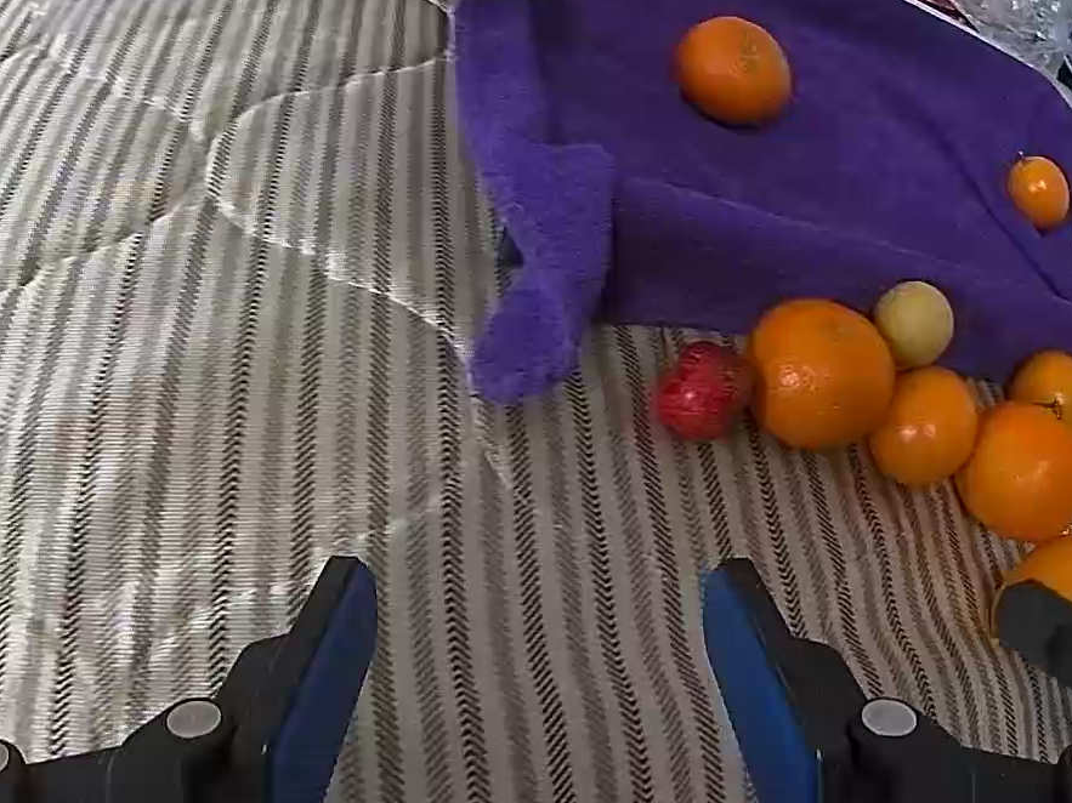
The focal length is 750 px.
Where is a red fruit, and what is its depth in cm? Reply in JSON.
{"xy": [702, 388], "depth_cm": 17.1}
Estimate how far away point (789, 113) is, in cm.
27.0
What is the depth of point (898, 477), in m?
0.186
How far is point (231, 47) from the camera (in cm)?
21.6
